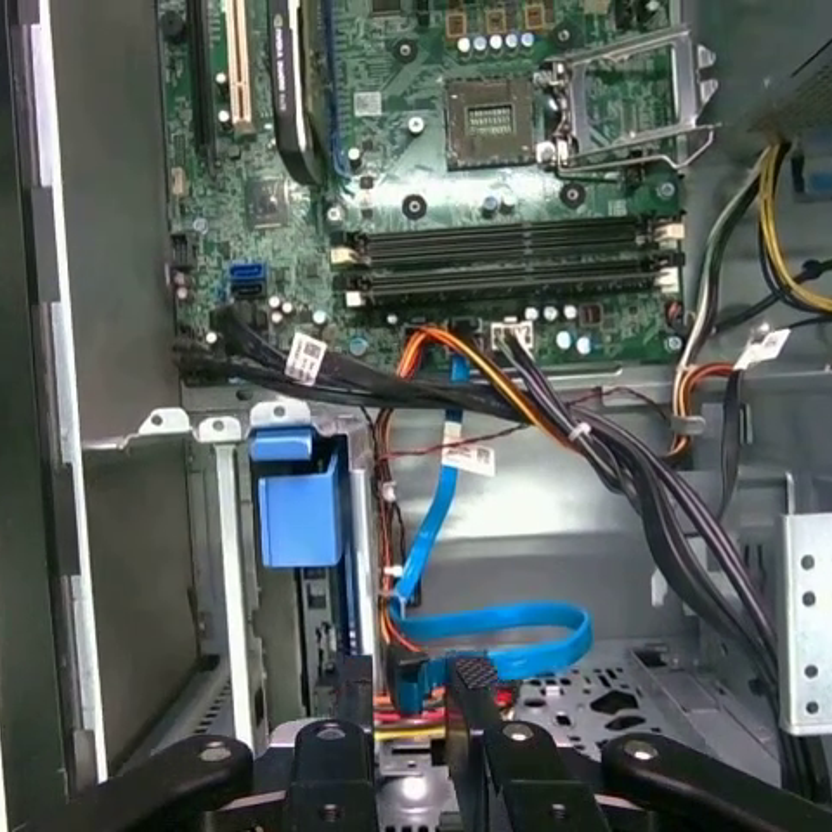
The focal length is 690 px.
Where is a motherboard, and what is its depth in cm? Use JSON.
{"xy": [375, 182], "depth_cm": 33.6}
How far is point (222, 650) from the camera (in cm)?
35.8
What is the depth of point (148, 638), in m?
0.28
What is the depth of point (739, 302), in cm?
33.3
